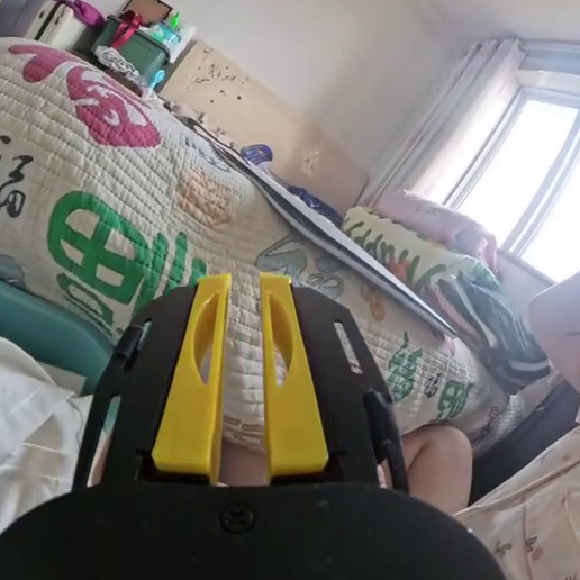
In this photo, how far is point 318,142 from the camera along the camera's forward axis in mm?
3155

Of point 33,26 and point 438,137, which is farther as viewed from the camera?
point 438,137

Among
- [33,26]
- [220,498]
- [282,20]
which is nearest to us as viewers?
[220,498]

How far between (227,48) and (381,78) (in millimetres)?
1713

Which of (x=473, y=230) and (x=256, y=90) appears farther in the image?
(x=256, y=90)

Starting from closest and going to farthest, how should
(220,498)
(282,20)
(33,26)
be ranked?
(220,498), (33,26), (282,20)

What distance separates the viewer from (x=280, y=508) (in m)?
0.050

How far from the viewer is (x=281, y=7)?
7.708 feet

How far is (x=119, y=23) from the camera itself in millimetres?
1687

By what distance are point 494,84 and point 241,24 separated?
253.2 centimetres

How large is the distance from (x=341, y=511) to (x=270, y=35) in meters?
3.502

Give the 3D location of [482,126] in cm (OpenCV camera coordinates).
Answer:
(189.4, -150.0, 247.9)

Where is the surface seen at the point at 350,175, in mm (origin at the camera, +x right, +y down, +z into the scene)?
(707, -1284, 3439)

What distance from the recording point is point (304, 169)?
126.24 inches

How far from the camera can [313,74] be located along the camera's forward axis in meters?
2.796

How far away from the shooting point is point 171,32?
1.964m

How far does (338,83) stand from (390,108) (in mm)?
696

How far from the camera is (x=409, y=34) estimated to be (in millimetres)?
2748

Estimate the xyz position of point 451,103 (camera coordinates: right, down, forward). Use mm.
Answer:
(1742, -1875, 2725)

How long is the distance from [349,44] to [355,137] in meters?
1.044

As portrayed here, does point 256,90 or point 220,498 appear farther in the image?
point 256,90

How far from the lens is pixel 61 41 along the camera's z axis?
154.1 centimetres

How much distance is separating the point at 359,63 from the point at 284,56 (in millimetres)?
835
